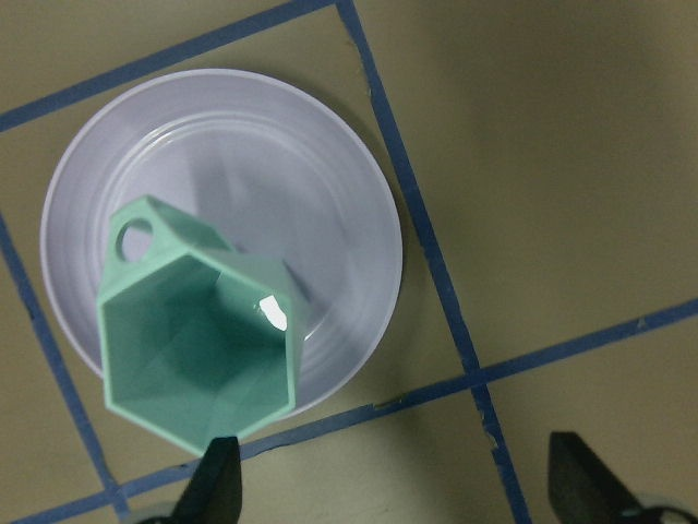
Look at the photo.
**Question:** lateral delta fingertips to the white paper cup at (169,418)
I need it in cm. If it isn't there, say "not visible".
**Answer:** not visible

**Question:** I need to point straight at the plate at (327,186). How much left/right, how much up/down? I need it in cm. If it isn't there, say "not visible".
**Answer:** left by 2.7 centimetres and up by 8.7 centimetres

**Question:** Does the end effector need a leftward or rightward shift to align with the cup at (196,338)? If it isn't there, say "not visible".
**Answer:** left

